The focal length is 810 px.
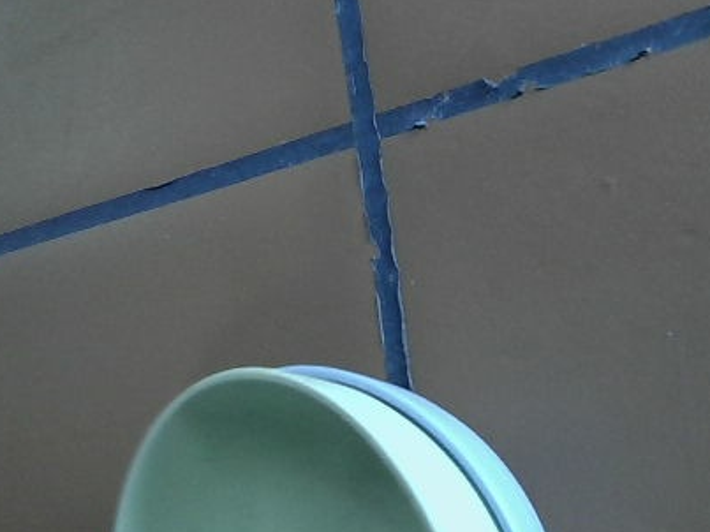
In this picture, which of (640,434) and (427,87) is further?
(427,87)

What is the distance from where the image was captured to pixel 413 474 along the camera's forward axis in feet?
0.73

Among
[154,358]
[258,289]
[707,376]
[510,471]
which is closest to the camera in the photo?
[707,376]

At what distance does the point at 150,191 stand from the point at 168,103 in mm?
38

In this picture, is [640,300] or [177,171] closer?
[640,300]

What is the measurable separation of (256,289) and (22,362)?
5.08 inches

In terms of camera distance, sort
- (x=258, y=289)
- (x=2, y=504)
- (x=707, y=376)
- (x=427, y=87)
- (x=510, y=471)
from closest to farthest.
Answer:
(x=707, y=376)
(x=510, y=471)
(x=427, y=87)
(x=258, y=289)
(x=2, y=504)

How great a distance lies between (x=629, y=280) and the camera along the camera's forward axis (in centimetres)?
24.9

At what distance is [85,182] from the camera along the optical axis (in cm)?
36.4

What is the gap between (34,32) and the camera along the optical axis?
0.39m

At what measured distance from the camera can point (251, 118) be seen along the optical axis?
0.32 meters

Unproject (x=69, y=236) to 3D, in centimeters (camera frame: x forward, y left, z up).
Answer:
(36.5, 12.7, 1.3)

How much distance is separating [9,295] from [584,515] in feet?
0.89

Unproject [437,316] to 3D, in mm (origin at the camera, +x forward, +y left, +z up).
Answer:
(278, -28, -17)

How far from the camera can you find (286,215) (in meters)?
0.31

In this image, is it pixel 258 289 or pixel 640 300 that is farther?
pixel 258 289

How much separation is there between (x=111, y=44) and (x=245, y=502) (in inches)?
8.53

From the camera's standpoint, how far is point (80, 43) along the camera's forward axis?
376 millimetres

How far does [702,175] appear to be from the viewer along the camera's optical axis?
9.56 inches

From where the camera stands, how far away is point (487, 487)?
0.777 ft

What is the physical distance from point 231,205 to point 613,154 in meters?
0.15

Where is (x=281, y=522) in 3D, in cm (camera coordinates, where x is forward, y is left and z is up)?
(26.4, 2.4, -8.2)

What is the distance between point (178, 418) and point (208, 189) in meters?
0.12
